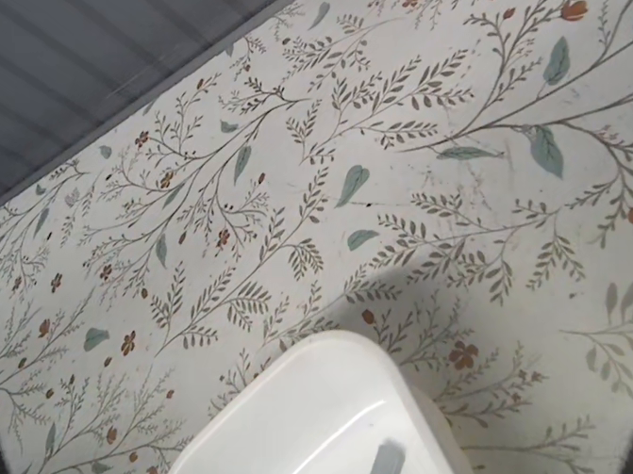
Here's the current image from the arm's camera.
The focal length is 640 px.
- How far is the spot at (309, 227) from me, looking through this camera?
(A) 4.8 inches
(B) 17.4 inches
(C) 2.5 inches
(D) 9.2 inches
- B
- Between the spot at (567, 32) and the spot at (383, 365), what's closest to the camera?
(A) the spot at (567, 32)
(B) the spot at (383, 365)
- B
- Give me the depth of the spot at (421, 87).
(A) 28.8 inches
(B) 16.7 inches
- B
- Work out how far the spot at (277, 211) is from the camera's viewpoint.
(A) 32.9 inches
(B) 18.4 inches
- B
